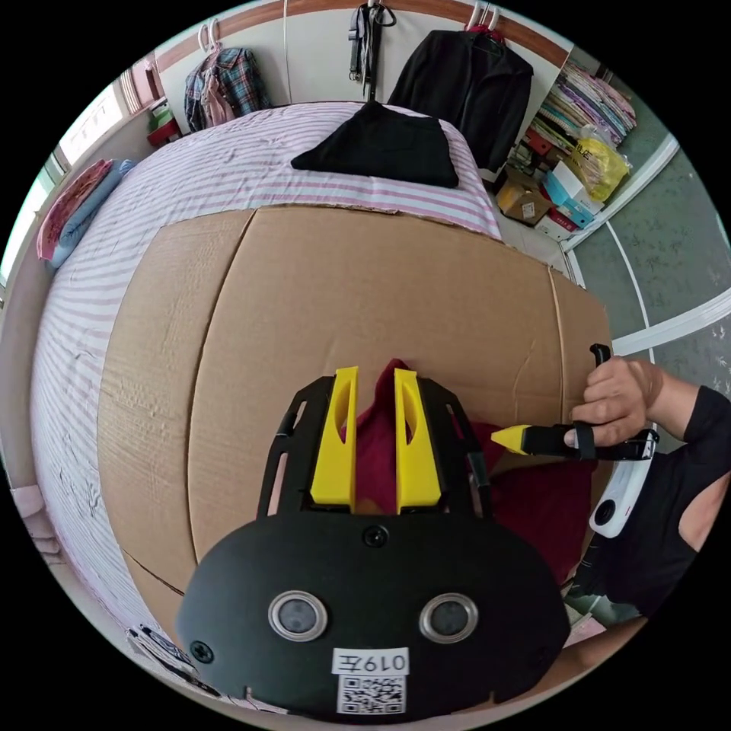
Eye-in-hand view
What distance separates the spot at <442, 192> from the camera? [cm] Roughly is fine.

about 34 centimetres

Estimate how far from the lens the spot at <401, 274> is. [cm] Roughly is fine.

about 28 centimetres

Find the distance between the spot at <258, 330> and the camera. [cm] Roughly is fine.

about 26 centimetres

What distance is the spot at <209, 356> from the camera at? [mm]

about 251 millimetres

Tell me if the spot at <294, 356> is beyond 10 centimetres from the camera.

yes

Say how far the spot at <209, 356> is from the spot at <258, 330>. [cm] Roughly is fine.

about 8 centimetres

